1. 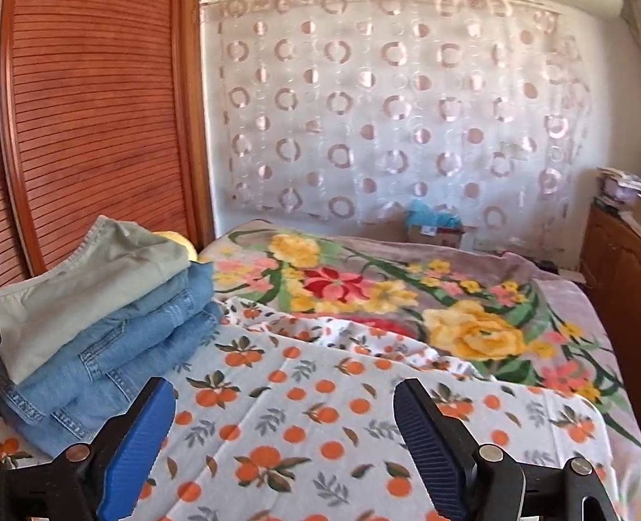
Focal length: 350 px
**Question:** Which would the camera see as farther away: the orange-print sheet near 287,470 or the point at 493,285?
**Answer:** The point at 493,285

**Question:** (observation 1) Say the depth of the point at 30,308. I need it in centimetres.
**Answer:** 23.6 cm

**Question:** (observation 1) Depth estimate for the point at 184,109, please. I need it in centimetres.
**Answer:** 114.2 cm

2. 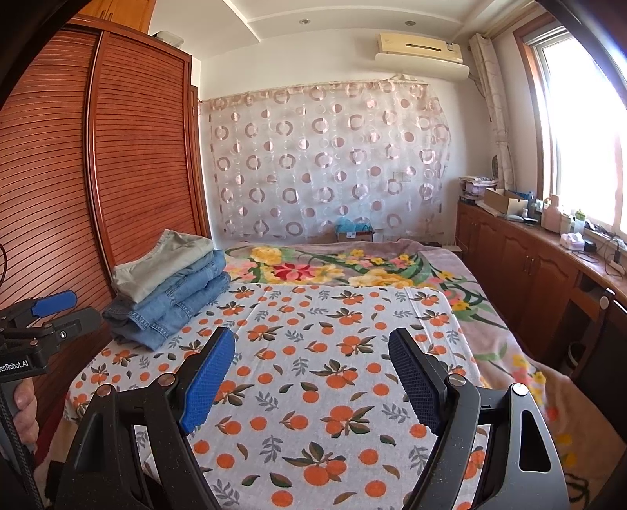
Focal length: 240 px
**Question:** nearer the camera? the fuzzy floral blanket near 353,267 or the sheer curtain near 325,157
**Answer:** The fuzzy floral blanket

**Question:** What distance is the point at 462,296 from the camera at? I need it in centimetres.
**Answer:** 89.8 cm

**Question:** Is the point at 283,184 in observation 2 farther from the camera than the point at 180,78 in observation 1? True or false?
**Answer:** True

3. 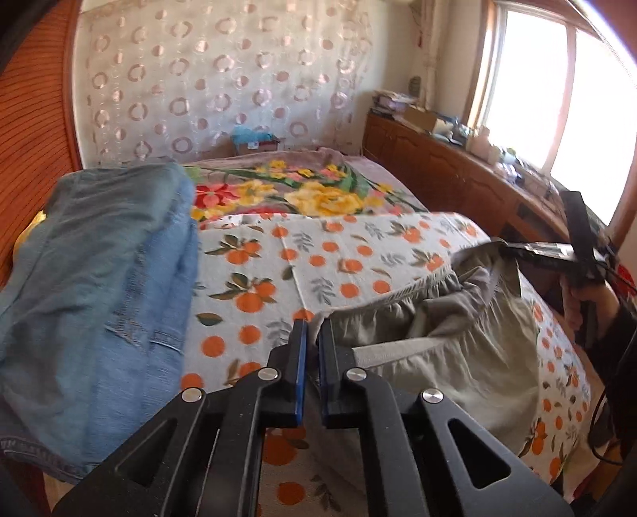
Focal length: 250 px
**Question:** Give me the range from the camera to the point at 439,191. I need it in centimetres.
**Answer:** 143.5 cm

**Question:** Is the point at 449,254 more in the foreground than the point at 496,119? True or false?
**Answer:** True

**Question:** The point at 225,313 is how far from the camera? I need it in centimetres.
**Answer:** 21.9 cm

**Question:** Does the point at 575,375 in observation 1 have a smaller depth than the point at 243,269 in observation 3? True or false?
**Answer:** False

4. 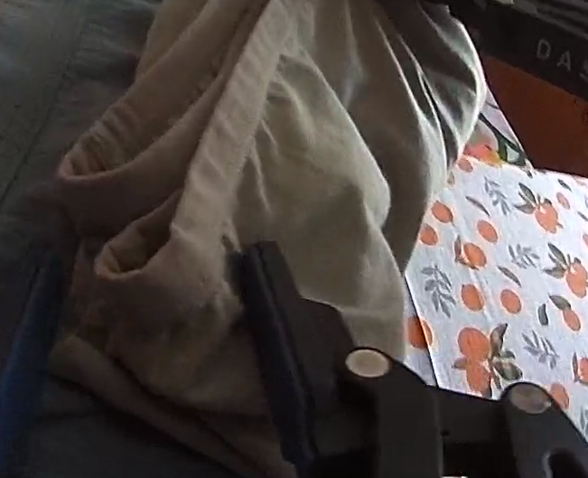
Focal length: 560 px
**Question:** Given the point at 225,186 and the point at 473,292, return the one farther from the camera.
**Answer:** The point at 473,292

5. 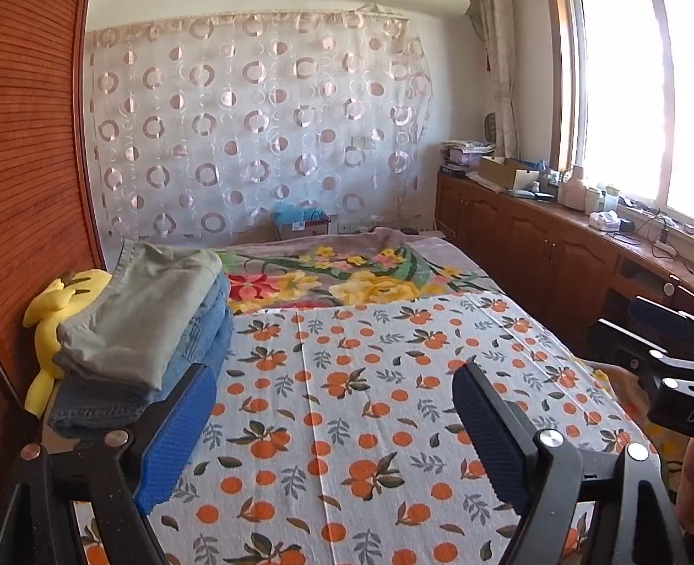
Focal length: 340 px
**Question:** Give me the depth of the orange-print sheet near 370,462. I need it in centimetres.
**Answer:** 30.6 cm

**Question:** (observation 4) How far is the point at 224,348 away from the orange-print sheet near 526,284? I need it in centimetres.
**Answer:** 33.0 cm

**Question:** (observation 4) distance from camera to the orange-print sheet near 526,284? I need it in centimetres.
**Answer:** 38.3 cm

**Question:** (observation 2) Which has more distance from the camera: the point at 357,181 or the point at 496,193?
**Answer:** The point at 357,181

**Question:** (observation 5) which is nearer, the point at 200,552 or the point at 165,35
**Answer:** The point at 200,552

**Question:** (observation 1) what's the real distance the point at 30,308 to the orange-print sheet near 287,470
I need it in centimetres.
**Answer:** 27.5 cm

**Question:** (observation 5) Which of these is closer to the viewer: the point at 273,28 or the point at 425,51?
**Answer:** The point at 273,28

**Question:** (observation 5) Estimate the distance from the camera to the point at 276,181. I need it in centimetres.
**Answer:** 208.9 cm

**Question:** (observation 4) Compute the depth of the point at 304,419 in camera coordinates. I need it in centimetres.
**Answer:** 7.8 cm

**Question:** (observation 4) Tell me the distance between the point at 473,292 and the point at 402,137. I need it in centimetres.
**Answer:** 21.2 cm

